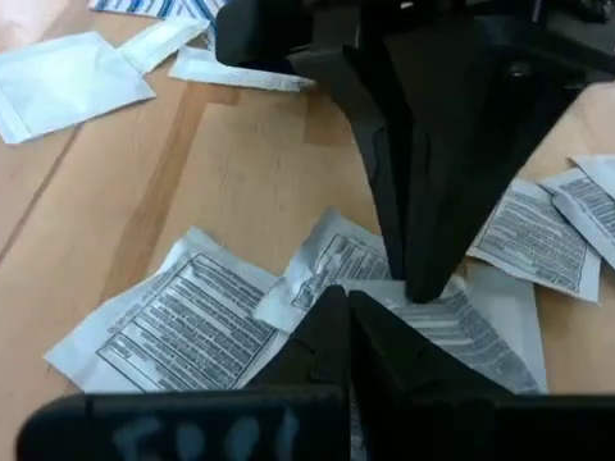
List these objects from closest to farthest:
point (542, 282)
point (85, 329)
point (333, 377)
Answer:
point (333, 377), point (85, 329), point (542, 282)

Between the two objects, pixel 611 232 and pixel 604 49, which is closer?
pixel 604 49

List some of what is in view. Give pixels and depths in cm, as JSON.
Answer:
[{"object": "crumpled packet", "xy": [336, 263], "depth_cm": 13.3}]

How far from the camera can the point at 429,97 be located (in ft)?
0.331

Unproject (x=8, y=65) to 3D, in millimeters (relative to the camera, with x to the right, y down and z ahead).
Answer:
(-130, -72, 182)

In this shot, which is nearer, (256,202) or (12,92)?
(256,202)

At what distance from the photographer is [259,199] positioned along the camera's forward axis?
0.150 meters

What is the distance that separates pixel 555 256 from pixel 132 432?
14.7 centimetres

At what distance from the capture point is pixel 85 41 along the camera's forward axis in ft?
0.651

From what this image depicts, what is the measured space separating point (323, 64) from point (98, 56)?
0.128 meters

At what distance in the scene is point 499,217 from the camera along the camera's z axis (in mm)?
152

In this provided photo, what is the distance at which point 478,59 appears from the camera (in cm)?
8.7

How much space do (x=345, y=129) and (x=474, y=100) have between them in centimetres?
8.8

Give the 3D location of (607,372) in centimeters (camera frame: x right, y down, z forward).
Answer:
(9.1, 4.3, 12.2)

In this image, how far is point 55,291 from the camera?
12.1cm

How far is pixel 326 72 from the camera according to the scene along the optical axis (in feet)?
0.397

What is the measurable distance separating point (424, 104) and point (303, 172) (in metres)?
0.066

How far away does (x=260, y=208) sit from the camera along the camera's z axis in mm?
147
